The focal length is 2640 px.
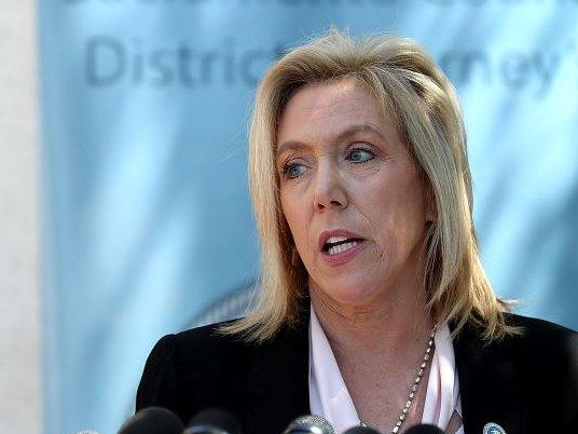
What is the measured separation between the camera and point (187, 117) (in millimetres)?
7799

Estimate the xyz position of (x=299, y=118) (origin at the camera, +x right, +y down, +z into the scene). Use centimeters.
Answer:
(2, -23, 611)

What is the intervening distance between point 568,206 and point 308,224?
2.32 meters

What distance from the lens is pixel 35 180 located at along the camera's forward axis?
8782mm

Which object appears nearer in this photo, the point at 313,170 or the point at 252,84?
the point at 313,170

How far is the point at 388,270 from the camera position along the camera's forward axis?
5.95 m

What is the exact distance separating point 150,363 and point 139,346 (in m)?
1.87

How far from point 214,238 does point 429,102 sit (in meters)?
1.80

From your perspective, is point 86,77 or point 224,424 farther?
point 86,77

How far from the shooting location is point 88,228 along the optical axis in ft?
25.5

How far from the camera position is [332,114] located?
6.04 meters

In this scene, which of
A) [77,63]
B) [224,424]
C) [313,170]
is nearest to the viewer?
[224,424]

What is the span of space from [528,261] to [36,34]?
1.64 meters

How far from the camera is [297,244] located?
6016 millimetres

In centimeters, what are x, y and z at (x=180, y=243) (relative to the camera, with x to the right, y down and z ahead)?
(-32, 8, 787)

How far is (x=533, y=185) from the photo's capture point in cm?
800

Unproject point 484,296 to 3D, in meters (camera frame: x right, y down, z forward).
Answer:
(0.48, 0.19, 6.43)

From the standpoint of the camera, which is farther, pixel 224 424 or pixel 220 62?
pixel 220 62

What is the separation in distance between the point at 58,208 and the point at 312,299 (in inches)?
67.4

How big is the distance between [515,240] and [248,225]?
827mm

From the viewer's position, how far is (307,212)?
5880 mm

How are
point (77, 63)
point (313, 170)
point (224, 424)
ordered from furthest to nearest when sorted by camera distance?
point (77, 63)
point (313, 170)
point (224, 424)

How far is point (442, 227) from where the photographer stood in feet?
20.5
